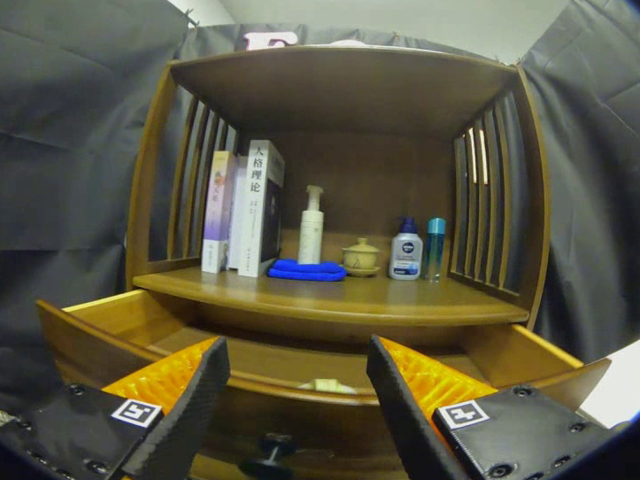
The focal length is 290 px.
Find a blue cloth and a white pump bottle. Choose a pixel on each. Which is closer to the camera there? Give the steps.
Blue cloth: pixel (324, 271), depth ≈ 51.5 cm
White pump bottle: pixel (312, 216), depth ≈ 58.0 cm
Compare the depths: 51.5 < 58.0
Closer to the camera: blue cloth
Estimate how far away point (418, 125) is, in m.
0.571
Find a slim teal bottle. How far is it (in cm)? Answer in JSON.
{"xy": [435, 238], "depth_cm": 55.1}
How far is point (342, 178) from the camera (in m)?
0.681
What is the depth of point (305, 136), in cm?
69.9
